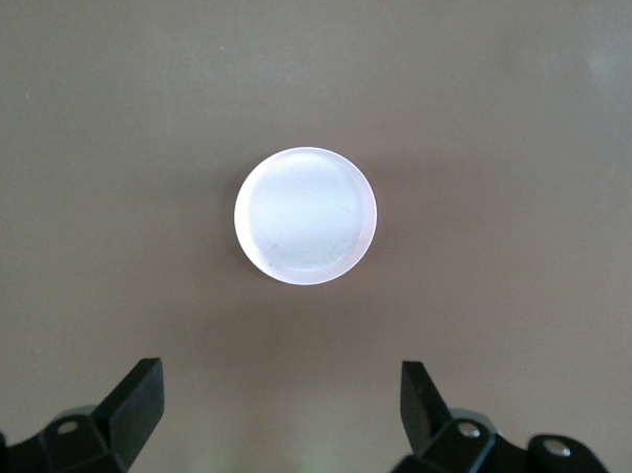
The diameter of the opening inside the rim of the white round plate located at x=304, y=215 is 6.8in.
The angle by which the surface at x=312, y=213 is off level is 1 deg.
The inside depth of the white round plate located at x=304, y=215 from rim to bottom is 0.6in.
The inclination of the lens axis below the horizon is 73 deg.
